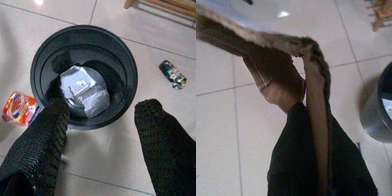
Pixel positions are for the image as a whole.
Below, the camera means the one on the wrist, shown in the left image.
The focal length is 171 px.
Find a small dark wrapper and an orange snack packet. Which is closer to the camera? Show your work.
Small dark wrapper: at (173, 74), depth ≈ 65.9 cm
Orange snack packet: at (18, 108), depth ≈ 59.4 cm
Compare the depths: 59.4 < 65.9
Closer: orange snack packet
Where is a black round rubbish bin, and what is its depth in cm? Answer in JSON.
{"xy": [82, 47], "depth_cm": 49.4}
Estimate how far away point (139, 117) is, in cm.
9.6
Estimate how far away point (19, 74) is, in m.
0.623
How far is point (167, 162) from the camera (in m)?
0.065
